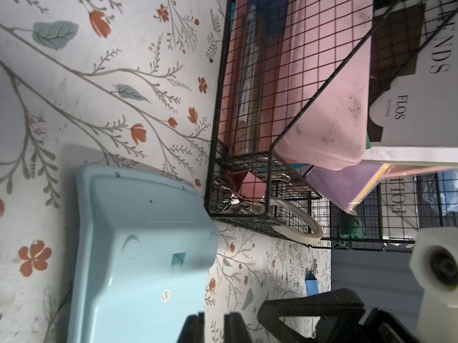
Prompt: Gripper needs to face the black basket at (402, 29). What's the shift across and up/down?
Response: Right: 21.5 cm and up: 11.5 cm

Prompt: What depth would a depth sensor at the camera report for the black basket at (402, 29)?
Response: 27.1 cm

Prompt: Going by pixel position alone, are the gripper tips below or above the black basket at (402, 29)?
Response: Below

